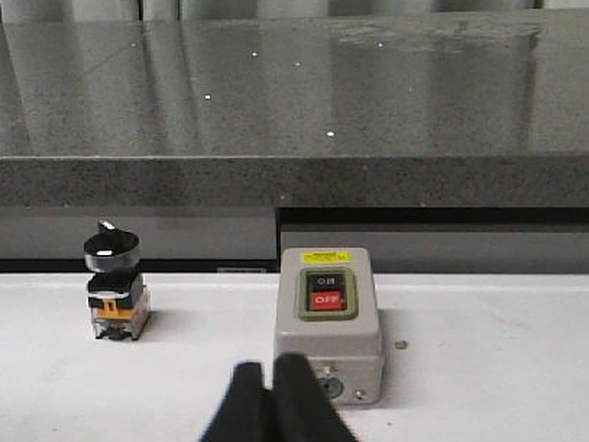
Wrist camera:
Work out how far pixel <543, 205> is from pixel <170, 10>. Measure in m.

I'd say 0.744 m.

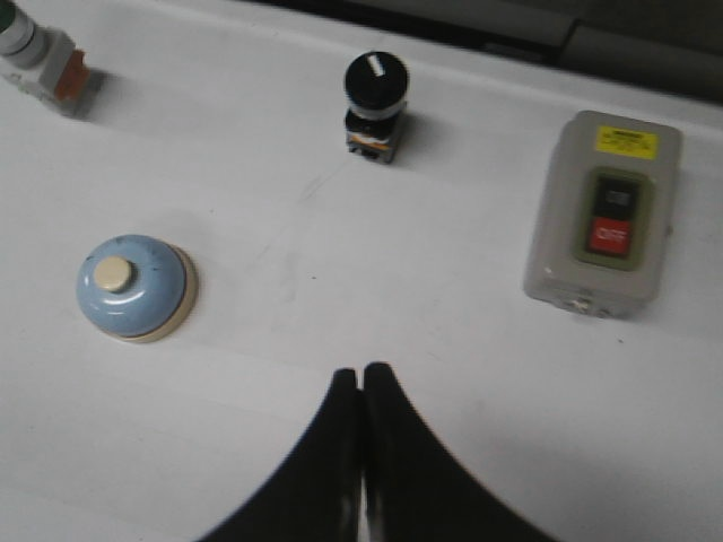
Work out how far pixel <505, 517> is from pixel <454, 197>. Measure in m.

I'd say 0.297 m.

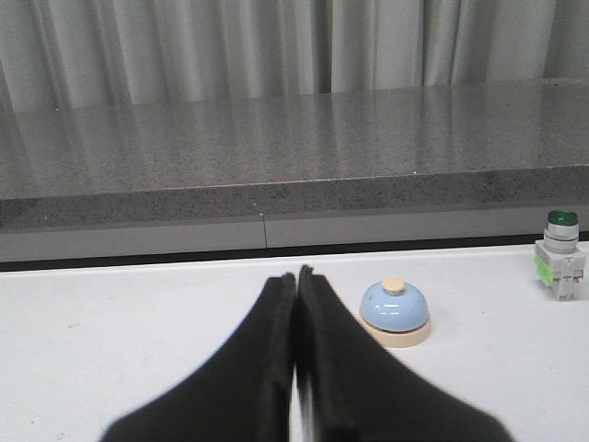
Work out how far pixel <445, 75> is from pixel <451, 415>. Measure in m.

I'd say 1.123 m.

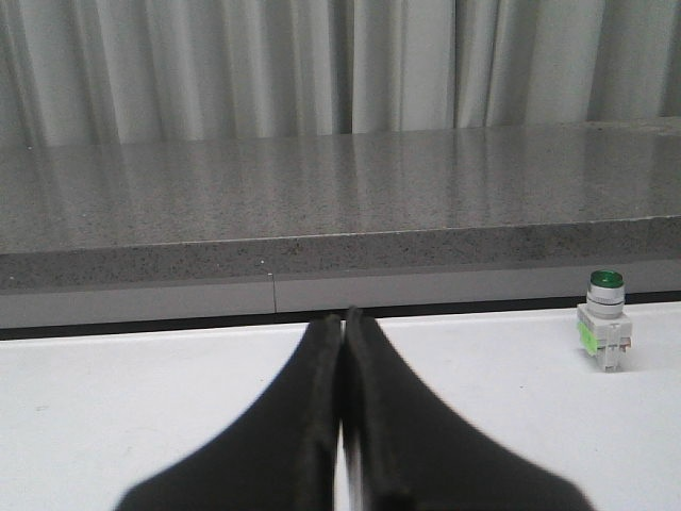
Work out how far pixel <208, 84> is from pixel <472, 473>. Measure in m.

I'd say 1.123 m.

